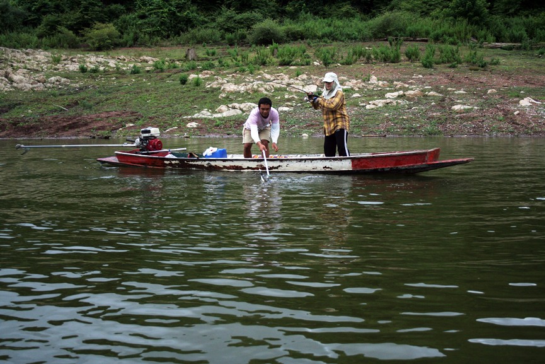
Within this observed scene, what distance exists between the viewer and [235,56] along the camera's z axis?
3030cm

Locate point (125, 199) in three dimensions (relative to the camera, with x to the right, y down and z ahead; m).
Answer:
(-2.14, 0.25, 8.31)

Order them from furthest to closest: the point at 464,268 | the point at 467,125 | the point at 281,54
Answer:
1. the point at 281,54
2. the point at 467,125
3. the point at 464,268

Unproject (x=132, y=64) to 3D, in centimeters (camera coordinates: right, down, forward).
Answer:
(-761, -641, 3103)

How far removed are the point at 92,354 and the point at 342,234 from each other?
3.15 m

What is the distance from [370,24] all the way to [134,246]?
3099cm

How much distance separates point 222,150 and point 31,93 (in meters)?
17.8

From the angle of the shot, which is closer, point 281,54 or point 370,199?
point 370,199

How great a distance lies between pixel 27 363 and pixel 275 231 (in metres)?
3.26

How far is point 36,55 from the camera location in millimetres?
30641

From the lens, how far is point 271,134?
36.0 ft

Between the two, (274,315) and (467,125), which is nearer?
(274,315)

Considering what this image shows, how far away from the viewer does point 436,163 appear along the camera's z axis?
9875 millimetres

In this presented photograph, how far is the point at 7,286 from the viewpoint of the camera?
4293 mm

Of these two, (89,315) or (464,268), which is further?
(464,268)

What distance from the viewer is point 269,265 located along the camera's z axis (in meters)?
4.69

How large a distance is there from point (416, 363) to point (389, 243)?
2.45 meters

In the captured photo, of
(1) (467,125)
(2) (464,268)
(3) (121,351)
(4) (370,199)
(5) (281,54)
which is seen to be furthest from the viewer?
(5) (281,54)

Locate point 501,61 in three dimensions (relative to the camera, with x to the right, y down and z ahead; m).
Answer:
(10.73, -5.65, 26.77)

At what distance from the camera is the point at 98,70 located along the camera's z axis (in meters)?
29.3

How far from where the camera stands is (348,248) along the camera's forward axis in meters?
5.17

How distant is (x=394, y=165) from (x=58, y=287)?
7.10m

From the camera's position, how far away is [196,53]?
31.9 m
